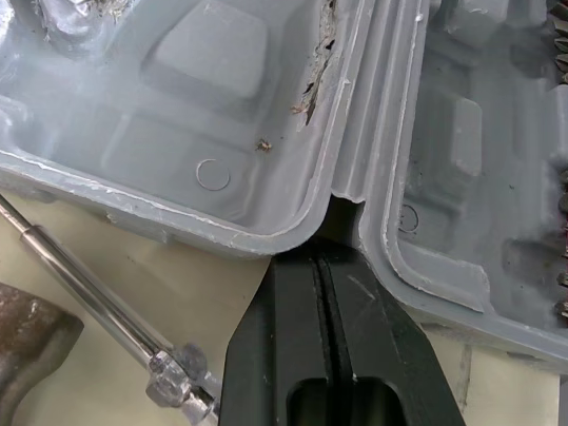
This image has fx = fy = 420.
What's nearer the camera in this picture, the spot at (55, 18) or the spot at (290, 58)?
spot at (55, 18)
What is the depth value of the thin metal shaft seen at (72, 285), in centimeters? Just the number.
9.0
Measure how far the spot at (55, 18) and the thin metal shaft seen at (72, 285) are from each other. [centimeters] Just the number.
6.0
